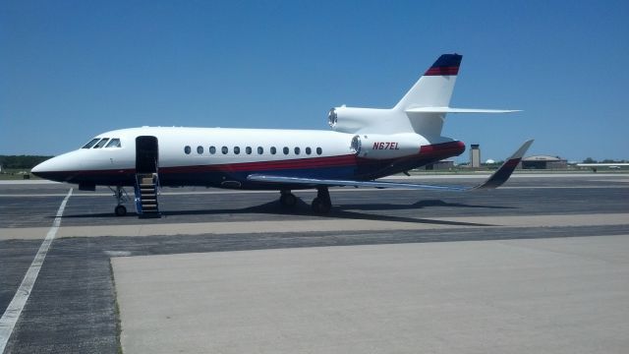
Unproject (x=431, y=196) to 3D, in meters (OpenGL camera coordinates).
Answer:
(6.68, -1.09, -34.94)

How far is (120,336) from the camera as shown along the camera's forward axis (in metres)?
7.00

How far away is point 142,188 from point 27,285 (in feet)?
39.7

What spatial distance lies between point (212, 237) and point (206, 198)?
16801 mm

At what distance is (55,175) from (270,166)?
26.1ft

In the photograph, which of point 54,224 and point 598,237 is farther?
point 54,224

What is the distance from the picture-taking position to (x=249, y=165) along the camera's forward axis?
24.1m

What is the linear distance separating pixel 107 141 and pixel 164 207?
4628 millimetres

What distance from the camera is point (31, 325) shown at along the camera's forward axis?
7531mm

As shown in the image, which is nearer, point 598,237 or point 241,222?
point 598,237

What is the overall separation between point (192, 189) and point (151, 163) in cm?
2149

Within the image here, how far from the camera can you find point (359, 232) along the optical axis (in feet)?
57.3

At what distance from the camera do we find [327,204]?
24.3m

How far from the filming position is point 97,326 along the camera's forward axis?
293 inches

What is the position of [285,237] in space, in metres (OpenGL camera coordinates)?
(-0.77, -1.60, -16.22)

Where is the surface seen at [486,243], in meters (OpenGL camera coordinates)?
(4.12, -1.59, -14.75)

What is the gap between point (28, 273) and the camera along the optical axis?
11016 mm

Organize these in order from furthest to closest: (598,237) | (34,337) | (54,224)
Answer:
(54,224)
(598,237)
(34,337)

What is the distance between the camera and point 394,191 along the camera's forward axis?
3975cm

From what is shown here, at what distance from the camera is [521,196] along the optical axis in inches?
1368

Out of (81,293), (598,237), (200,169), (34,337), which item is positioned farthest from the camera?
(200,169)

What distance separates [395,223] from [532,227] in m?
4.29
